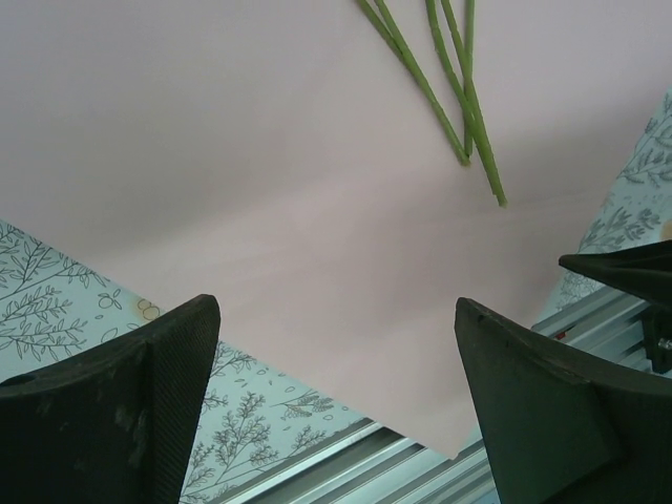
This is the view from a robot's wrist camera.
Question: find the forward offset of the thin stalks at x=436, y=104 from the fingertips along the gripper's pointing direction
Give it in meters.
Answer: roughly 0.175 meters

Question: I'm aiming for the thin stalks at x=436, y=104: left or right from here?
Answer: right

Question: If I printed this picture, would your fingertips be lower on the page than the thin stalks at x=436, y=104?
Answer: yes

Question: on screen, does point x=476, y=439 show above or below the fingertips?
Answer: below

